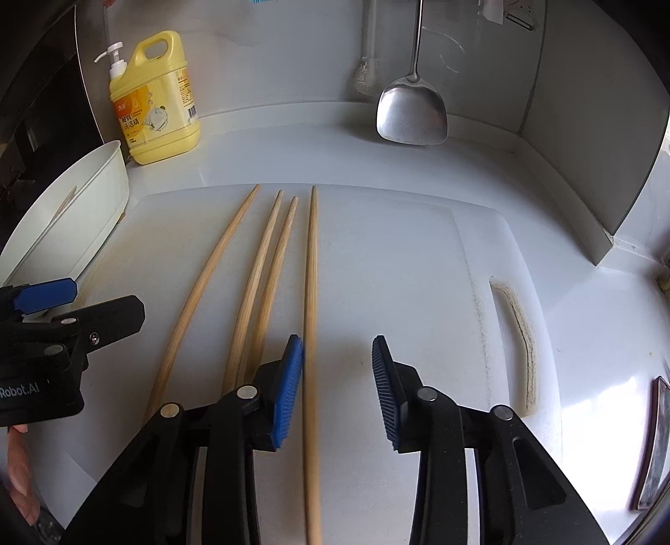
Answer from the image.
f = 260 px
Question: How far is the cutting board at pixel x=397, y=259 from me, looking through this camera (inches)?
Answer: 6.6 inches

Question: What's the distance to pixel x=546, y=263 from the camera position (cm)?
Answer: 18.4 centimeters

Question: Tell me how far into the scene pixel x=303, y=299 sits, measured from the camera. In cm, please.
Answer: 14.8 centimeters

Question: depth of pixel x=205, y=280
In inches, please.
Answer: 6.1 inches

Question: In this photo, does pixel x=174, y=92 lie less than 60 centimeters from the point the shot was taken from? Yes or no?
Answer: yes

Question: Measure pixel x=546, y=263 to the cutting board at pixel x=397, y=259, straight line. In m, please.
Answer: 0.159 meters

